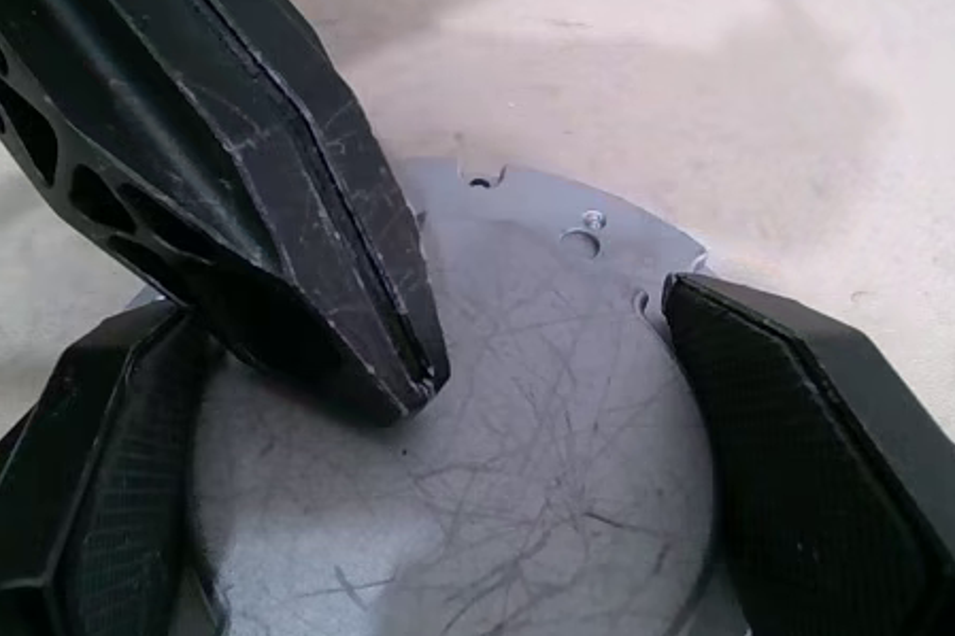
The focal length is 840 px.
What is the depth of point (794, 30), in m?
0.172
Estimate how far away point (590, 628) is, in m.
0.078
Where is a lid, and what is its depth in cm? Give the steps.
Location: (509, 534)
Opposite edges: (194, 462), (711, 462)
Size in the image = 711 - 194 = 517 px
Actual size: about 5.4 cm
Distance = focal length * actual size / size in the image = 840 * 5.4 / 517 = 8.8 cm
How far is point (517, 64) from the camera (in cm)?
16.6
